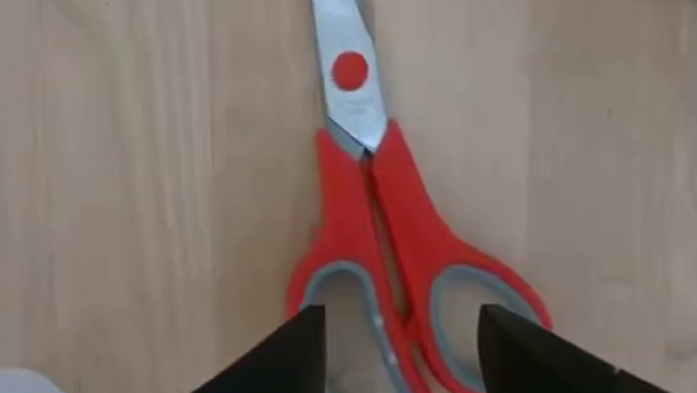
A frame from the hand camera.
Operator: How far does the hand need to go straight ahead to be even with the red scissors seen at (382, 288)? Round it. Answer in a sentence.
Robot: Only counting the approach direction, the red scissors seen at (382, 288) is forward of the fingertip plane by 3 cm.
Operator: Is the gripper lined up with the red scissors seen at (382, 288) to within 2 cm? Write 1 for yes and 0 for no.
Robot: 1
